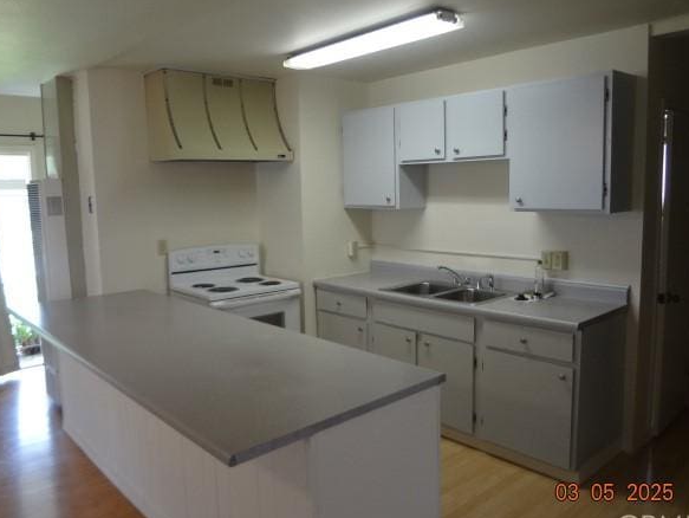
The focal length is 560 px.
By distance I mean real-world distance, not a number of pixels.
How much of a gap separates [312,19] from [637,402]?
2.70m

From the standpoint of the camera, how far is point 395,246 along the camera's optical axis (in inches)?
173

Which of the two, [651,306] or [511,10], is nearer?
[511,10]

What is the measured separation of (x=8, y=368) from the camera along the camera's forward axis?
4.87 meters

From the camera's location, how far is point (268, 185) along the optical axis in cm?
442

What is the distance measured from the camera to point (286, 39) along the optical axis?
3041 millimetres

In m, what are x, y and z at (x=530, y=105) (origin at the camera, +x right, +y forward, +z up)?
(1.02, 3.09, 0.84)

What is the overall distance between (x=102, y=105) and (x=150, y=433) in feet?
7.25

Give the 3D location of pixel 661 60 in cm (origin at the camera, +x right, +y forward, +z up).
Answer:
(172, 306, 108)

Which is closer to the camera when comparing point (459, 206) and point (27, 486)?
point (27, 486)

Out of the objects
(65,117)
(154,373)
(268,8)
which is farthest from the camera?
(65,117)

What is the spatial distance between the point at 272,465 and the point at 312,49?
2.33 m

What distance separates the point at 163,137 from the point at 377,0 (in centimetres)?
190

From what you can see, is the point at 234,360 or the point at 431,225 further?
the point at 431,225

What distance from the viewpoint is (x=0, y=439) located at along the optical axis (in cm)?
366

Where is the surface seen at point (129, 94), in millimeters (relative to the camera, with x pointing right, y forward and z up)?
(-1439, 3768, 1103)

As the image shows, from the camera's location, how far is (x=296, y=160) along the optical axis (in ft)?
13.4

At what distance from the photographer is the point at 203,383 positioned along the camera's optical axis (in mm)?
1911

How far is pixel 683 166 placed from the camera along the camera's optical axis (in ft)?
10.9

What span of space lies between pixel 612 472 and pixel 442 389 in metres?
0.99

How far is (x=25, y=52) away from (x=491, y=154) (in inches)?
106

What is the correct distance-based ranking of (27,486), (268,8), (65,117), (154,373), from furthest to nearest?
(65,117) > (27,486) > (268,8) > (154,373)

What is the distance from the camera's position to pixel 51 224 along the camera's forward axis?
12.4ft
